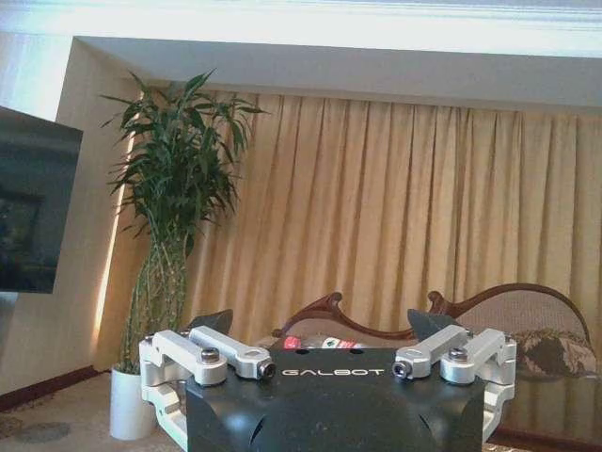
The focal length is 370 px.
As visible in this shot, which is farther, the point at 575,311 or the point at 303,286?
the point at 303,286

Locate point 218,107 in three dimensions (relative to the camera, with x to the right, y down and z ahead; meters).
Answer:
(-0.507, -0.745, 2.240)

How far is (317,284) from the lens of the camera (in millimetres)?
2701

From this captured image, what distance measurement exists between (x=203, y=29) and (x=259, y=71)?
443 mm

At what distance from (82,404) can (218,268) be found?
1.203m

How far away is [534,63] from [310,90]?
1437 mm

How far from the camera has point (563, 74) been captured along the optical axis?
2089 mm

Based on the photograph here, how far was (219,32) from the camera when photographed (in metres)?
2.167

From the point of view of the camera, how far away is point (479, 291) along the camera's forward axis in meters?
2.613

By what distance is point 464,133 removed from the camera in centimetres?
274.9

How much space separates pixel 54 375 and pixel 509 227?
10.746 feet

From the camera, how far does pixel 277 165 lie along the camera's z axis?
2.863 metres

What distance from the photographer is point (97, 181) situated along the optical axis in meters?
2.646

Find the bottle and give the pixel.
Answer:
[315, 344]

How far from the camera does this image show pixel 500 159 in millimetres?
2710

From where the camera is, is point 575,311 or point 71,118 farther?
point 71,118

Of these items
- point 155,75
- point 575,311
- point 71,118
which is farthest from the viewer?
point 155,75

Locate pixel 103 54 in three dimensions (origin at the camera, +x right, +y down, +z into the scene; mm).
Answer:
(-1335, -1188, 2473)
